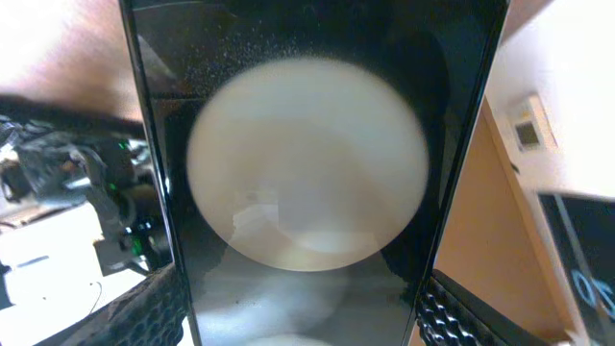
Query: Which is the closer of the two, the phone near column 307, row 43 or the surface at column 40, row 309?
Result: phone near column 307, row 43
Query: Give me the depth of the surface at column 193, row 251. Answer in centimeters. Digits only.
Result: 8.5
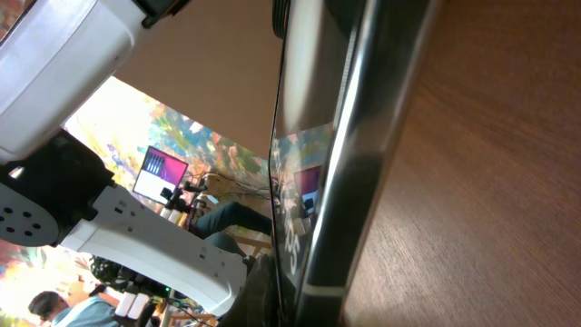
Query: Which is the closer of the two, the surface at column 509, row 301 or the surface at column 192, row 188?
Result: surface at column 509, row 301
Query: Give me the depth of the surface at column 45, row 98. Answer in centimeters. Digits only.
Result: 21.9
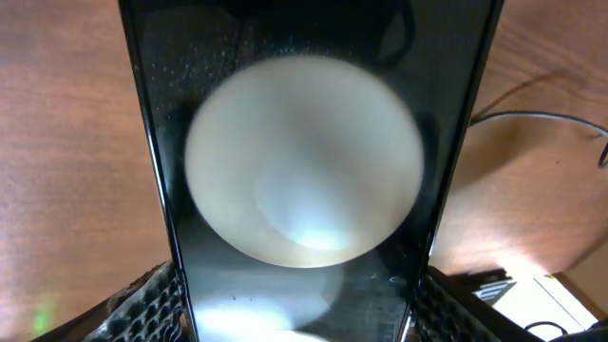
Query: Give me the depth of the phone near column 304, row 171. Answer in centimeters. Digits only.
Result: 7.3
